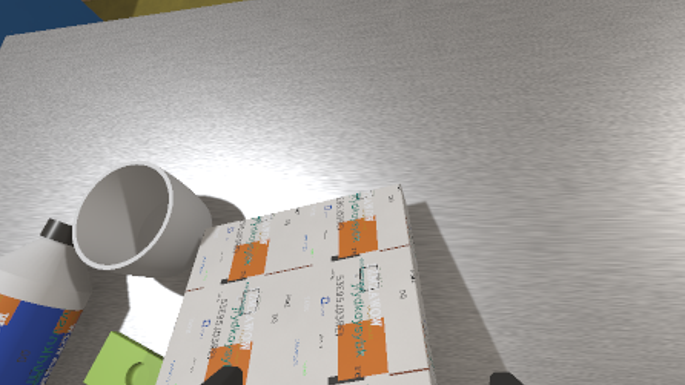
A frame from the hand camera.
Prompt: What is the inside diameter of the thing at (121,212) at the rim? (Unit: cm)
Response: 7

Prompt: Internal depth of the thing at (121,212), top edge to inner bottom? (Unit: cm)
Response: 5

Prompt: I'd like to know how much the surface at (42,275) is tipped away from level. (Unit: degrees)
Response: 56

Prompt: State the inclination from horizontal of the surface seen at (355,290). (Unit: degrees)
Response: 24

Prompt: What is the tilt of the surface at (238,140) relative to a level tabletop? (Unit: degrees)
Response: 0

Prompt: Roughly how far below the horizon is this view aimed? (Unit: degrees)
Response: 63

